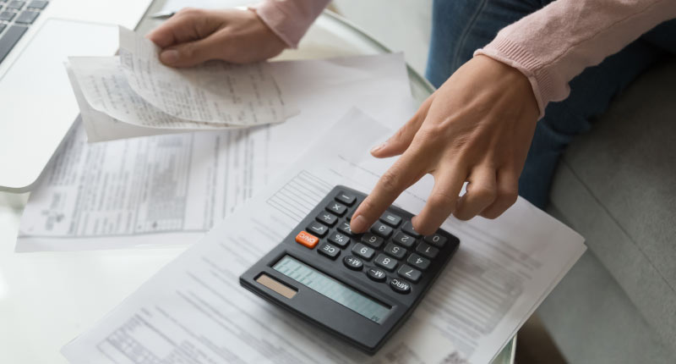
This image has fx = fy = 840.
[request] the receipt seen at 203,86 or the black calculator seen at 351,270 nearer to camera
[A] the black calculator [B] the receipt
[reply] A
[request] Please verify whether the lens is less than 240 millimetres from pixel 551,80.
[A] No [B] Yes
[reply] A
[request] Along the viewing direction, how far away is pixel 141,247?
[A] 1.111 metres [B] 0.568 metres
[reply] B
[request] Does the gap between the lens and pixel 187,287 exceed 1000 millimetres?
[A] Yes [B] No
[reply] B
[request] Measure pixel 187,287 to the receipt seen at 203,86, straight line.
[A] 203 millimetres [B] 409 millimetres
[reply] A
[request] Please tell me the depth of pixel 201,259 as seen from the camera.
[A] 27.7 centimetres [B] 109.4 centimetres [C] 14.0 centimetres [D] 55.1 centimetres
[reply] D
